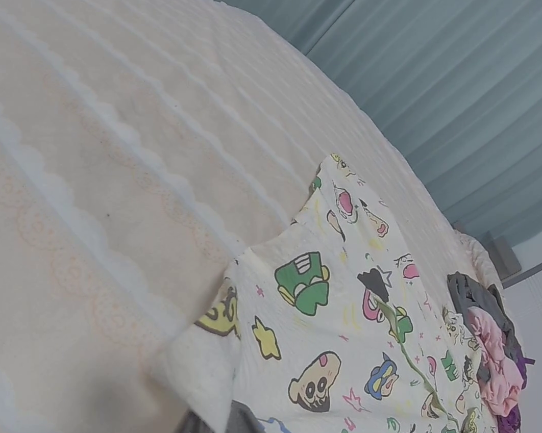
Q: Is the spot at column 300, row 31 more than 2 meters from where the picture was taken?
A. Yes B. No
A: B
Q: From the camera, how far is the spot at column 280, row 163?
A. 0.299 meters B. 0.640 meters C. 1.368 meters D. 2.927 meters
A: A
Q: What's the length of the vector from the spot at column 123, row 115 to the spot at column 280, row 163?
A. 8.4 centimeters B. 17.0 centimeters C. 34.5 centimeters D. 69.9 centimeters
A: B
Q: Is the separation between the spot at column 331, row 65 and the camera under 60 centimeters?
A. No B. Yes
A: A
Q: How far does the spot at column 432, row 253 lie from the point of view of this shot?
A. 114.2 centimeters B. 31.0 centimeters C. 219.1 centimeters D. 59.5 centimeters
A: D
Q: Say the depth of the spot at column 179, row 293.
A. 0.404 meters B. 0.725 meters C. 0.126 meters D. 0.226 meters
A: C
